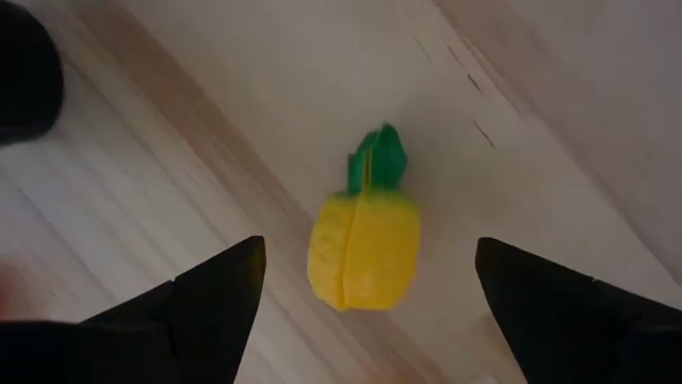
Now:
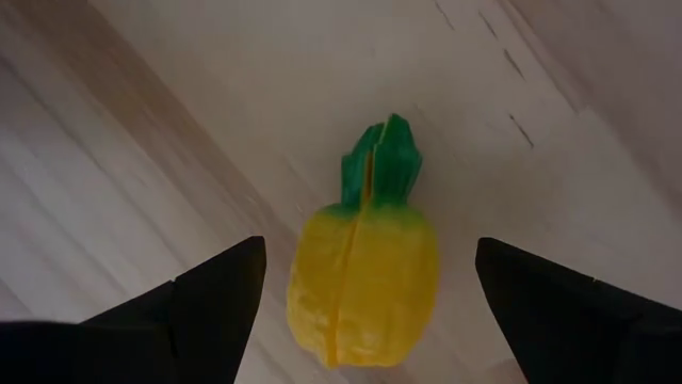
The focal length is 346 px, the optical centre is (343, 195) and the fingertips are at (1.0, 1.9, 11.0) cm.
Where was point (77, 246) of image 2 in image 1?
[137, 228]
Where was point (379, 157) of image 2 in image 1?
[375, 156]
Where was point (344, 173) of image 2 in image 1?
[349, 165]
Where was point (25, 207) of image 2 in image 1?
[99, 197]
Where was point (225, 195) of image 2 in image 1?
[258, 188]
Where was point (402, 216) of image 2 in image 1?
[392, 199]
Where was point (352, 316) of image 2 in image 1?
[355, 270]
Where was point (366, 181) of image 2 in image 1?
[364, 173]
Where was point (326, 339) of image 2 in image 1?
[337, 286]
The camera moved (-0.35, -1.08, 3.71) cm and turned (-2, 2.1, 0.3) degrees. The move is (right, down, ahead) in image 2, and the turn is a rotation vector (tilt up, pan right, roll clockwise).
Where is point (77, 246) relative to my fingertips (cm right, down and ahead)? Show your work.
Same point in image 1: (137, 228)
Lens distortion: small
Corrected for the turn = (137, 228) rotated by (2, -2.1, -0.3) degrees = (120, 218)
Shift in x = 120 - 77 = 43 px
Pixels from centre = 120 - 343 = -223 px
Depth = (focal length * move right - pixels from centre * move ahead) / shift = (346 * (-0.35) - (-223) * 3.71) / 43 = (-121.1 - (-827.33)) / 43 = 706.23 / 43 = 16.4 cm
Right of the camera ~ -12.8 cm
Down from the camera ~ 2.5 cm
Offset = (right, down, depth) - fingertips = (-12.8, 2.5, 16.4) - (1.0, 1.9, 11.0) = (-13.8, 0.6, 5.4) cm
Is that point where the fingertips would close? no
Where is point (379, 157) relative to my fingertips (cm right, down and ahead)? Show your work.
Same point in image 1: (375, 156)
Lens distortion: small
Corrected for the turn = (375, 156) rotated by (2, -2.1, -0.3) degrees = (362, 144)
Shift in x = 362 - 379 = -17 px
Pixels from centre = 362 - 343 = 19 px
Depth = (focal length * move right - pixels from centre * move ahead) / shift = (346 * (-0.35) - 19 * 3.71) / (-17) = (-121.1 - 70.49) / (-17) = -191.59 / (-17) = 11.3 cm
Right of the camera = (x - centre x) * depth / focal length = (379 - 343) * 11.3 / 346 = 1.2 cm
Down from the camera = (y - centre y) * depth / focal length = (157 - 195) * 11.3 / 346 = -1.2 cm
Offset = (right, down, depth) - fingertips = (1.2, -1.2, 11.3) - (1.0, 1.9, 11.0) = (0.2, -3.1, 0.3) cm
Is that point where the fingertips would close? no
